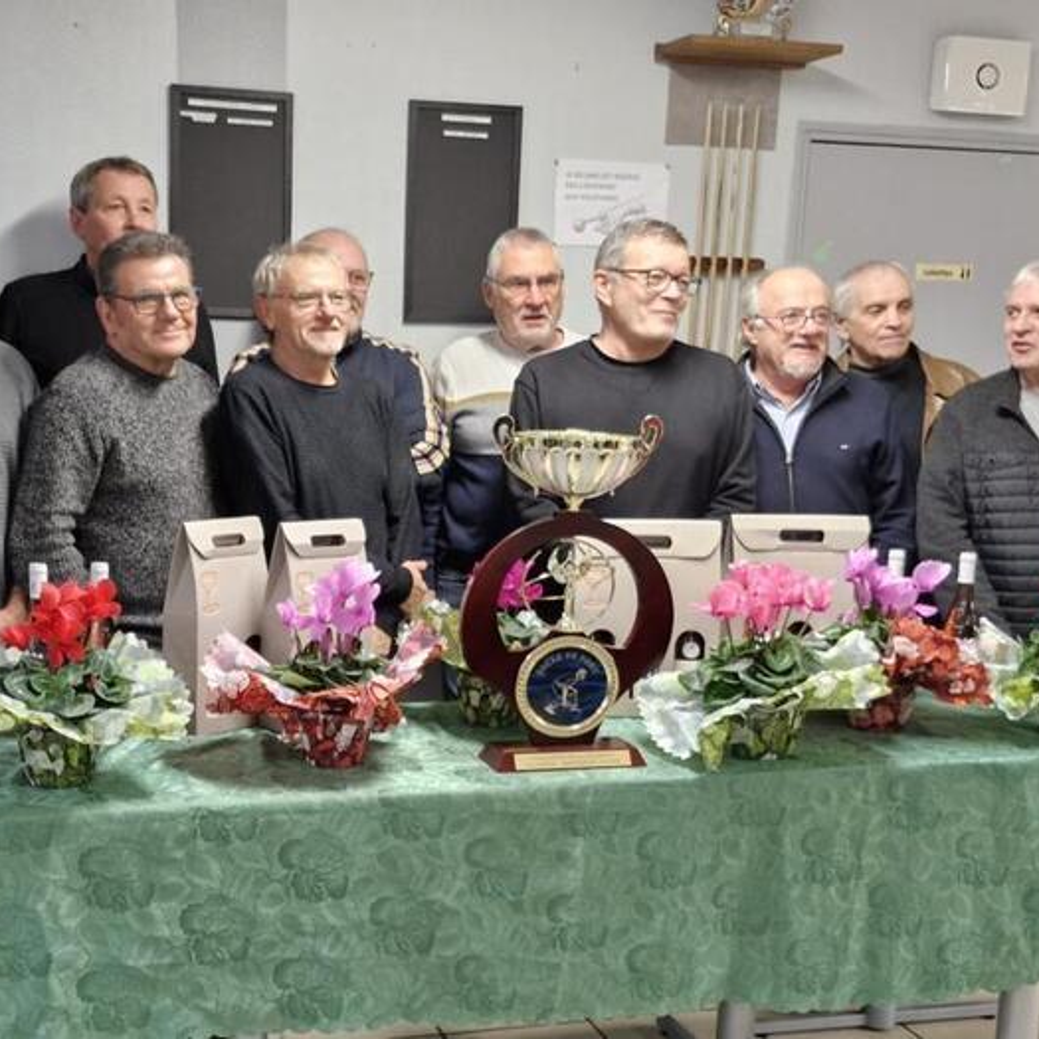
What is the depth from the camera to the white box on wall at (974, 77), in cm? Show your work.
Edge pixels: (929, 77), (1031, 77)
Actual size across the view ≈ 29.8 cm
Apparent size = 1031 - 929 = 102 px
Focal length ≈ 1460 px
Depth = focal length × actual size / apparent size = 1460 × 29.8 / 102 = 426.5 cm
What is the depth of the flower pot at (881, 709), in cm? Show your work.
Edge pixels: (850, 726), (914, 687)
Actual size across the view ≈ 11.9 cm
Apparent size = √((914 - 850)² + (726 - 687)²) = 75 px
Depth = focal length × actual size / apparent size = 1460 × 11.9 / 75 = 231.7 cm
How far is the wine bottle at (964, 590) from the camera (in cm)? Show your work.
Edge pixels: (961, 551), (961, 638)
Actual size across the view ≈ 14.5 cm
Apparent size = 638 - 551 = 87 px
Depth = focal length × actual size / apparent size = 1460 × 14.5 / 87 = 243.3 cm
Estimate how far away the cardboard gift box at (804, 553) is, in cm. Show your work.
Edge pixels: (731, 542), (869, 542)
Actual size across the view ≈ 22.8 cm
Apparent size = 869 - 731 = 138 px
Depth = focal length × actual size / apparent size = 1460 × 22.8 / 138 = 241.2 cm
